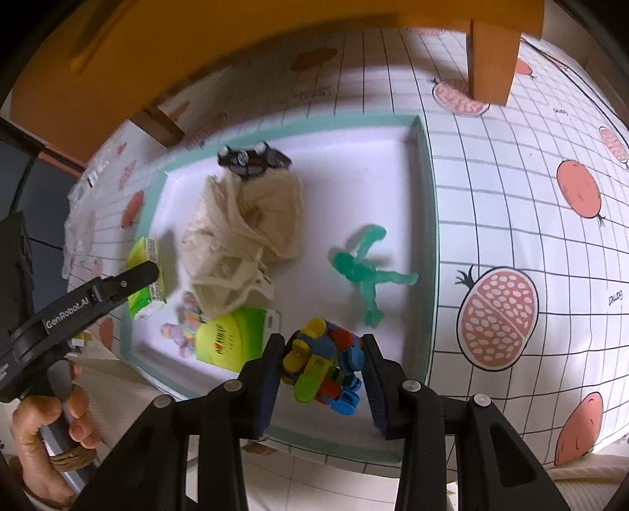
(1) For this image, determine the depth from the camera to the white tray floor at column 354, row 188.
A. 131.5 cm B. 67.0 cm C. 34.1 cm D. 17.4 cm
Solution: D
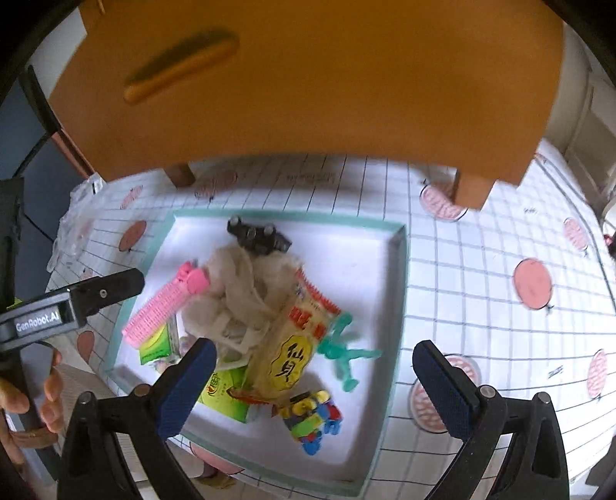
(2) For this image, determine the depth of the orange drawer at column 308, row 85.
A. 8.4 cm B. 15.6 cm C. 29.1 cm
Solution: A
